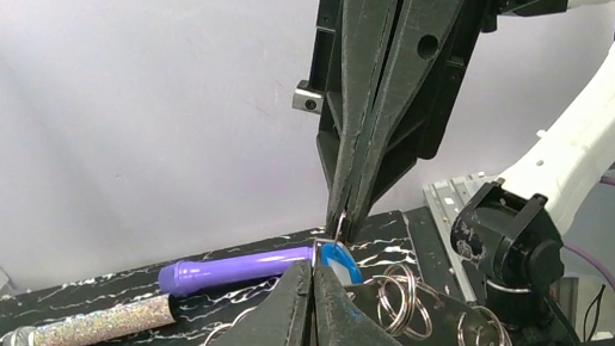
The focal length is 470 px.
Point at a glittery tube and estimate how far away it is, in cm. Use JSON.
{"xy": [81, 331], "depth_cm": 60.6}
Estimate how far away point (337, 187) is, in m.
0.177
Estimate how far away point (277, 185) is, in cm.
70.9
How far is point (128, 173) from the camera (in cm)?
70.0
